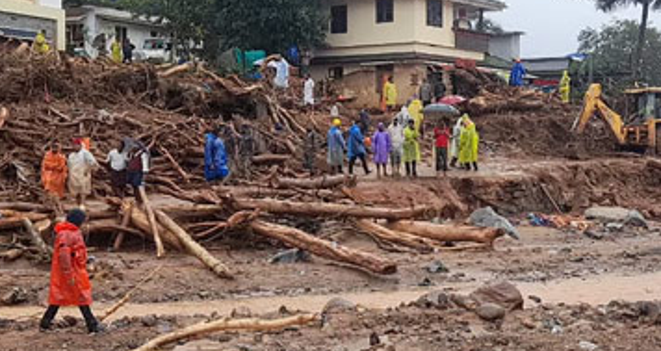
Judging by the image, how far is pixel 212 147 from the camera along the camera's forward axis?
20.9m

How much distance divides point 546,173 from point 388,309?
14.8m

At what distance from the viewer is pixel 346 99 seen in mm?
35054

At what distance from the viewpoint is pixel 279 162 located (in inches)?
956

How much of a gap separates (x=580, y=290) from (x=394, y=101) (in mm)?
21103

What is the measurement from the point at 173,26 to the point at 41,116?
1705 centimetres

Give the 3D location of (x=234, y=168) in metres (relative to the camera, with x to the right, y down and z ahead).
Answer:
(-2.15, -0.17, 22.71)

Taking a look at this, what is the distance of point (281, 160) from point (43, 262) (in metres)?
9.23

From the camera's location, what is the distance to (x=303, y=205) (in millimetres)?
18197

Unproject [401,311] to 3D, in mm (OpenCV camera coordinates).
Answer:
(865, 1643, 12298)

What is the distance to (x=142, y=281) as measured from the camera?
1521 centimetres

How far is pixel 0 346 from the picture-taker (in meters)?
10.2

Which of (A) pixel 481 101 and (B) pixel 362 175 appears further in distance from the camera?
(A) pixel 481 101

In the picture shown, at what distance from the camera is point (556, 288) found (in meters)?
15.9

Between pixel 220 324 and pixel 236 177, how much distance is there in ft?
44.2

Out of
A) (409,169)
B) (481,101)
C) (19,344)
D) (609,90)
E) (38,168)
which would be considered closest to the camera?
(19,344)

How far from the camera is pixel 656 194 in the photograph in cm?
2818

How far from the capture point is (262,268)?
1649 cm

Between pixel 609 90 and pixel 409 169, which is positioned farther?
pixel 609 90

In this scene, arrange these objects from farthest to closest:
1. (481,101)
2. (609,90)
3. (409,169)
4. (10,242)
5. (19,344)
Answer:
(609,90) > (481,101) > (409,169) > (10,242) > (19,344)

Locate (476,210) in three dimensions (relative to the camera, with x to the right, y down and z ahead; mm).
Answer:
(3184, 772, 22223)

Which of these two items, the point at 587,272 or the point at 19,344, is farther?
the point at 587,272

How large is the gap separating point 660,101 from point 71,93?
18402 mm
